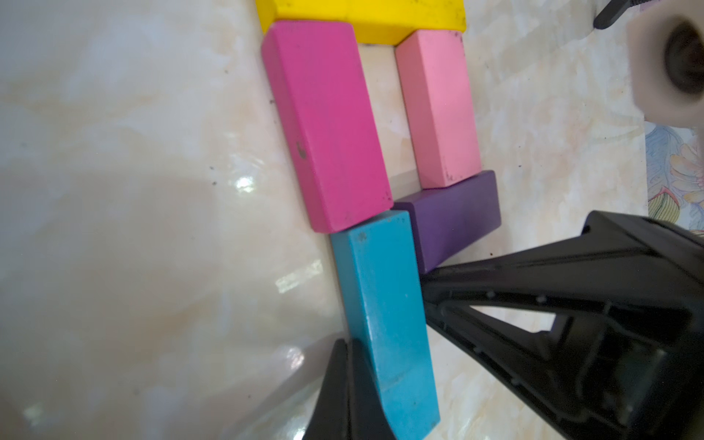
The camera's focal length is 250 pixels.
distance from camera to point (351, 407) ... 0.065 m
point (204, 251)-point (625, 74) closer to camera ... Point (204, 251)
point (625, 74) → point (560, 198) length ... 0.224 m
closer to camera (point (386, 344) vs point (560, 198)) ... Point (386, 344)
